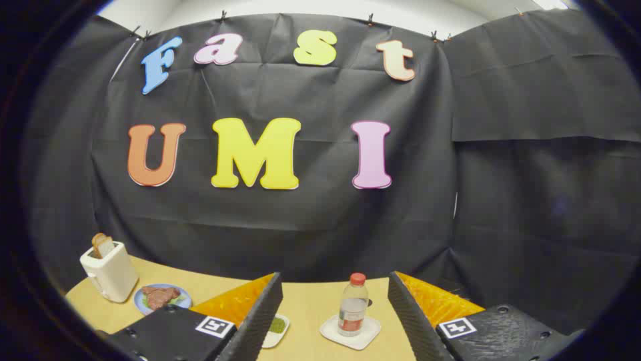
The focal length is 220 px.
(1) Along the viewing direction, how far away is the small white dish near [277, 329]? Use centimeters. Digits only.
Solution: 39.5
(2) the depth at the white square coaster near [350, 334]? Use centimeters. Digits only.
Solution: 36.9
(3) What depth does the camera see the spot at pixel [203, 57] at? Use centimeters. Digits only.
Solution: 65.7
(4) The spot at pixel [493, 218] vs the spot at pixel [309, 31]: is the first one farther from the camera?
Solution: no
